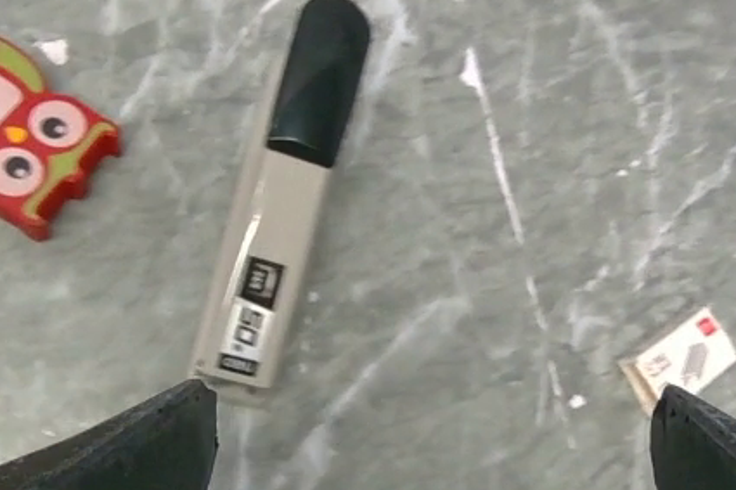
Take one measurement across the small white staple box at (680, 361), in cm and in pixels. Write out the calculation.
Real size: about 5.3 cm
Edges: (634, 392), (725, 333)
Apparent size = sqrt((725 - 634)^2 + (392 - 333)^2) = 108 px
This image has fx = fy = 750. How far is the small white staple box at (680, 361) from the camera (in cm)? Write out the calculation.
Distance from the camera = focal length * real size / apparent size = 750 * 5.3 / 108 = 36.8 cm
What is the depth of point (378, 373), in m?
0.31
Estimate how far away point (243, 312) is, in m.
0.26
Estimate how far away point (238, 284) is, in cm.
25.4
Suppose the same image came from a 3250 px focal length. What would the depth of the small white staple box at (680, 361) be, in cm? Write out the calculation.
Distance from the camera = focal length * real size / apparent size = 3250 * 5.3 / 108 = 159.5 cm
